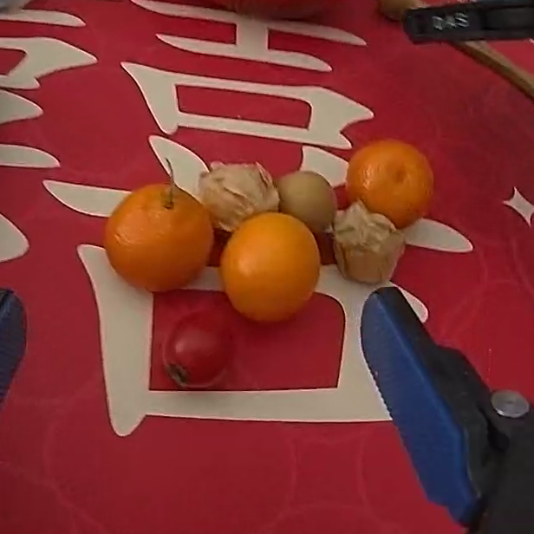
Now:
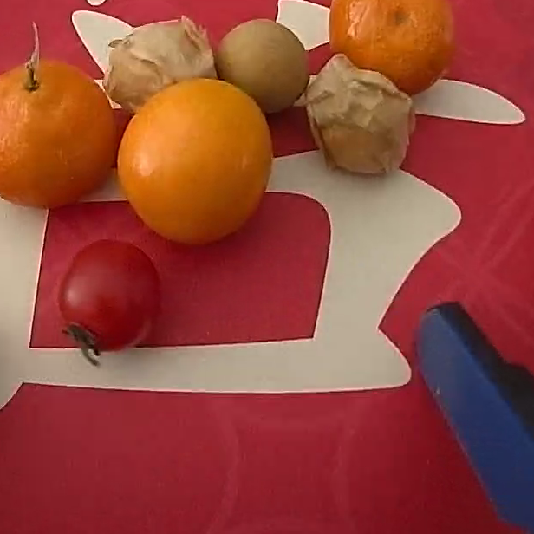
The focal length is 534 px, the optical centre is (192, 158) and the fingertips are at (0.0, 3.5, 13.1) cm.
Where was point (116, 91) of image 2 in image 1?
[210, 212]
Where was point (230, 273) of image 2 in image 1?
[282, 344]
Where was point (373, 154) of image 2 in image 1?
[378, 270]
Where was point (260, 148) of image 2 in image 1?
[315, 263]
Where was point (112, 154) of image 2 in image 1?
[212, 257]
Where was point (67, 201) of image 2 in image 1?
[173, 287]
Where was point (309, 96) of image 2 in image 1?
[337, 227]
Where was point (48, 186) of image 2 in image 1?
[167, 276]
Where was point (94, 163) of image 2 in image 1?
[200, 263]
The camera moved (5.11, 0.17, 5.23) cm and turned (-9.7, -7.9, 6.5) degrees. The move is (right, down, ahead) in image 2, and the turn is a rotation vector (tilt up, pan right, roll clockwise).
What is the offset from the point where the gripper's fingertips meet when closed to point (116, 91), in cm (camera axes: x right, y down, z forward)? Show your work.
Same point in image 1: (210, 212)
Lens distortion: small
Corrected for the turn = (210, 212) rotated by (9.7, 7.9, -6.5) degrees = (285, 115)
Parallax in x = 285 - 116 = 169 px
Pixels from centre = 285 - 192 = 93 px
Depth = (focal length * move right - pixels from centre * move ahead) / parallax = (534 * 5.11 - 93 * 5.23) / 169 = (2728.74 - 486.39) / 169 = 2242.35 / 169 = 13.3 cm
Right of the camera = (x - centre x) * depth / focal length = (116 - 192) * 13.3 / 534 = -1.9 cm
Down from the camera = (y - centre y) * depth / focal length = (91 - 158) * 13.3 / 534 = -1.7 cm
From the fingertips = (right, down, depth) - fingertips = (-1.9, -1.7, 13.3) - (0.0, 3.5, 13.1) = (-1.9, -5.2, 0.2) cm
Between the fingers? no
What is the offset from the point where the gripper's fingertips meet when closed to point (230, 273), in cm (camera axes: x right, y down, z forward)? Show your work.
Same point in image 1: (282, 344)
Lens distortion: large, but it mostly cancels out here
Corrected for the turn = (282, 344) rotated by (9.7, 7.9, -6.5) degrees = (370, 237)
Parallax in x = 370 - 230 = 140 px
Pixels from centre = 370 - 192 = 178 px
Depth = (focal length * move right - pixels from centre * move ahead) / parallax = (534 * 5.11 - 178 * 5.23) / 140 = (2728.74 - 930.94) / 140 = 1797.8 / 140 = 12.8 cm
Right of the camera = (x - centre x) * depth / focal length = (230 - 192) * 12.8 / 534 = 0.9 cm
Down from the camera = (y - centre y) * depth / focal length = (273 - 158) * 12.8 / 534 = 2.8 cm
From the fingertips = (right, down, depth) - fingertips = (0.9, 2.8, 12.8) - (0.0, 3.5, 13.1) = (0.9, -0.7, -0.3) cm
Between the fingers? yes
